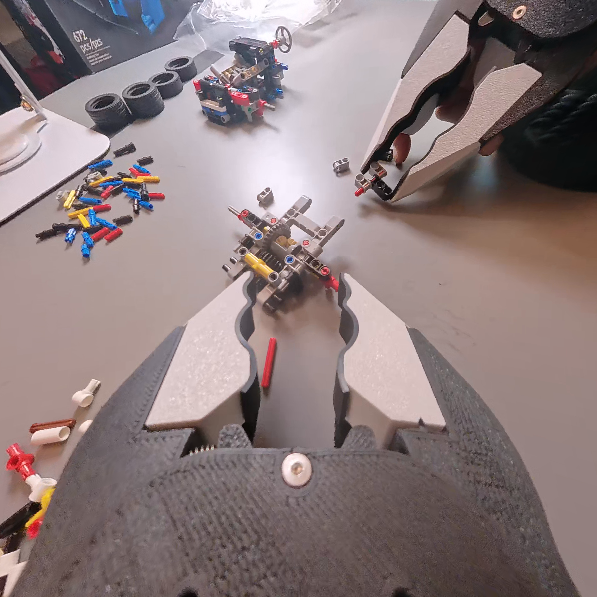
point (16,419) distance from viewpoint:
0.159 meters
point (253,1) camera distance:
0.373 meters
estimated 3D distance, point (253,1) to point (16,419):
0.573 meters
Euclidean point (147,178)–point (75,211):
0.075 meters
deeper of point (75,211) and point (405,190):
point (75,211)
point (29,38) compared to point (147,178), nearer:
point (147,178)
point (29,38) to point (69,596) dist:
0.662 meters
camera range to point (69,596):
0.036 meters
